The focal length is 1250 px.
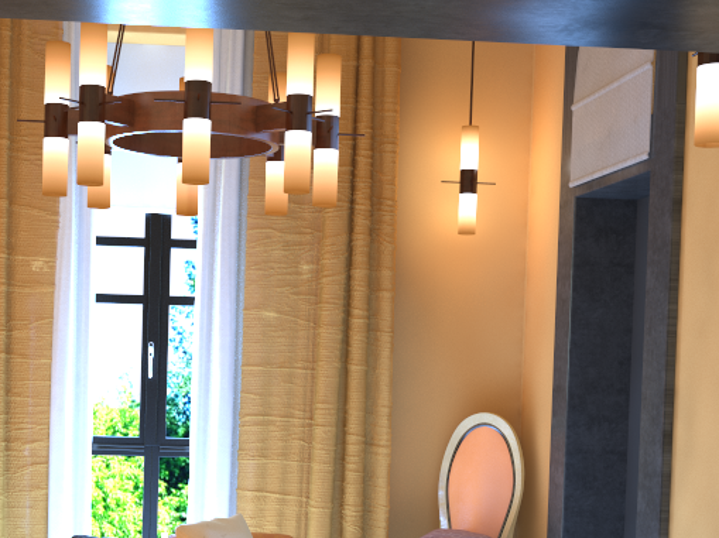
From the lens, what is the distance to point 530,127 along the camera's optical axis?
21.8 ft

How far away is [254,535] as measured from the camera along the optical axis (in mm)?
5430

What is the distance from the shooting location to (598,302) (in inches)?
229

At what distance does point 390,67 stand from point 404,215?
2.44 ft

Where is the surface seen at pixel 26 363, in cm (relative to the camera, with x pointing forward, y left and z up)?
(600, 163, -46)

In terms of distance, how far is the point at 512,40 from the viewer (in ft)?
9.15

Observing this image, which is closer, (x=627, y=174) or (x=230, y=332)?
(x=627, y=174)

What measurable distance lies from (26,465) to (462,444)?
2.19 m

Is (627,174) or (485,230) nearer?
(627,174)

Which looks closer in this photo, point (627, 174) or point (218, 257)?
point (627, 174)

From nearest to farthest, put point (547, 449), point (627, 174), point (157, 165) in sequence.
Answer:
point (627, 174) → point (547, 449) → point (157, 165)

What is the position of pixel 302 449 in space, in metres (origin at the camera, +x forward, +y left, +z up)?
(6.22, 0.28, -0.90)

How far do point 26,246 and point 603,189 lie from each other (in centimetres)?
272

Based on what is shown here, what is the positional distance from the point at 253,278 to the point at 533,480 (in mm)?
1723

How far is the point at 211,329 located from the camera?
6234 millimetres

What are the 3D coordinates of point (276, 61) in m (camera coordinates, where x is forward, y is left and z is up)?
(6.30, 0.42, 1.02)

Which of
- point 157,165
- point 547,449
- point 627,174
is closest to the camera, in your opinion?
point 627,174

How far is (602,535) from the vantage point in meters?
5.75

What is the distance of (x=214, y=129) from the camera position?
164 inches

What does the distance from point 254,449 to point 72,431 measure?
0.91 m

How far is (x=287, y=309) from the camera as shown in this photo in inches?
246

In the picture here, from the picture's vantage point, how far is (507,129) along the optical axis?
6627mm

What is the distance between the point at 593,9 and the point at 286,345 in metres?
3.88
